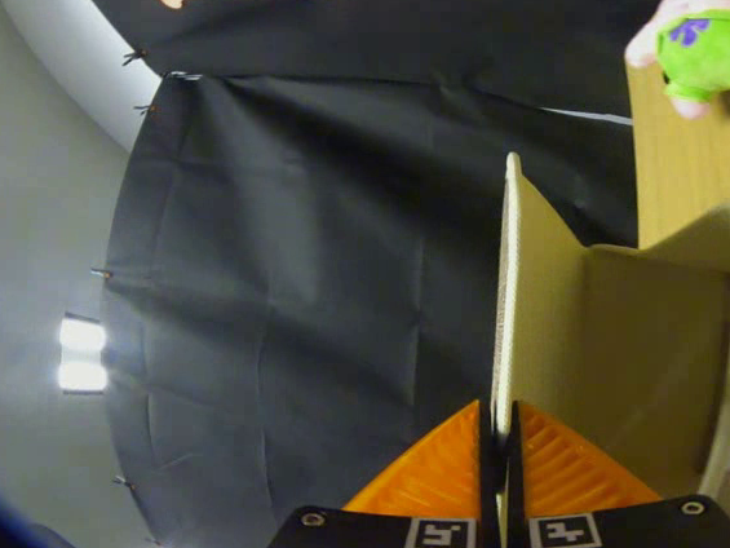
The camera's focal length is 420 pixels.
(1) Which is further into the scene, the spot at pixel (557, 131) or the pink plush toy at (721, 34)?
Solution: The spot at pixel (557, 131).
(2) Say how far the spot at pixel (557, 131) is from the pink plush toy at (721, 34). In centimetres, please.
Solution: Around 75.4 cm.
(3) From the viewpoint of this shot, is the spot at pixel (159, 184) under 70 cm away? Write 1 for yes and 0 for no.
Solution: 0
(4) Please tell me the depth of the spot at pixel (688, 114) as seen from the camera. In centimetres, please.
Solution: Around 29.7 cm.
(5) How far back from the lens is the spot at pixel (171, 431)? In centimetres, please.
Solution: Around 104.2 cm.
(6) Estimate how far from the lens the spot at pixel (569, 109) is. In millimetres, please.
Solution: Around 939 mm.
